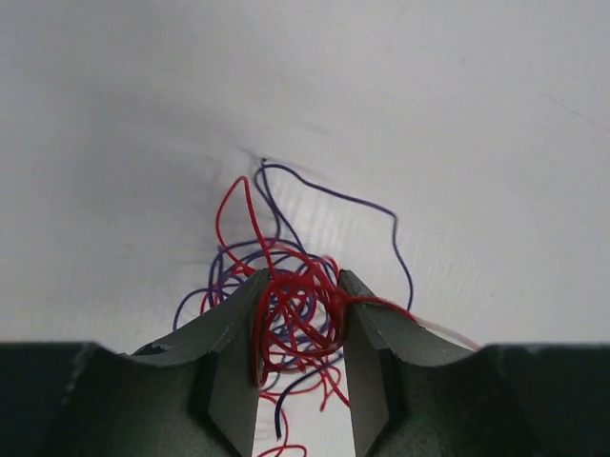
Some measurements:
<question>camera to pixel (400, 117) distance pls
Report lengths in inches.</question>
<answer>It's roughly 8.6 in from the lens.</answer>
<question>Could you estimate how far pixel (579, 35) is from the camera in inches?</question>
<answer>Its depth is about 9.6 in.</answer>
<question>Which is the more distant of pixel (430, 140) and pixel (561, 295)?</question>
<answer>The farther one is pixel (561, 295).</answer>
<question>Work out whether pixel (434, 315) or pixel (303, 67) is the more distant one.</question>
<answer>My answer is pixel (434, 315).</answer>
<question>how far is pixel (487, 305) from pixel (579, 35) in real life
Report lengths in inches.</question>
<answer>Roughly 7.5 in.</answer>
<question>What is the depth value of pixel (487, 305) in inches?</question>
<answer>10.7 in from the camera.</answer>
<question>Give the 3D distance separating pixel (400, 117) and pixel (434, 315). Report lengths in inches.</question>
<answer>It's about 5.3 in.</answer>
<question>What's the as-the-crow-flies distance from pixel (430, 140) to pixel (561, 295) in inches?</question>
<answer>7.1 in or so.</answer>
